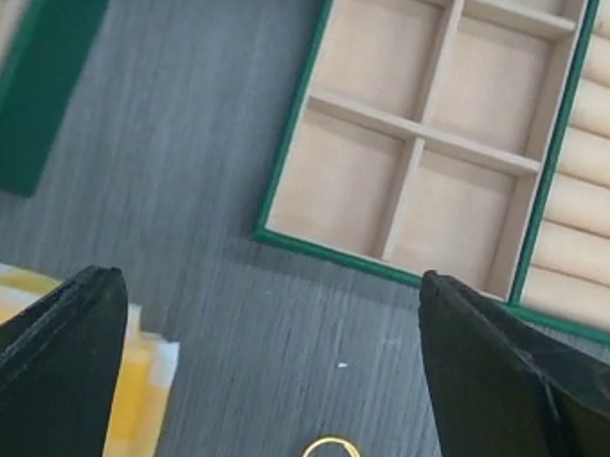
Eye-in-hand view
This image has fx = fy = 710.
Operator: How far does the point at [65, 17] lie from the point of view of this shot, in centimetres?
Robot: ~21.2 centimetres.
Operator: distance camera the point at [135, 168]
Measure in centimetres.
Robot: ~24.5 centimetres.
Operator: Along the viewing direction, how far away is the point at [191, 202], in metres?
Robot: ~0.246 metres.
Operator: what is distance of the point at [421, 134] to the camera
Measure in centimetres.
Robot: ~23.0 centimetres.
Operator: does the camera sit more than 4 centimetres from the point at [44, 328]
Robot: Yes.
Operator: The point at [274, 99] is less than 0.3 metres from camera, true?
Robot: Yes.
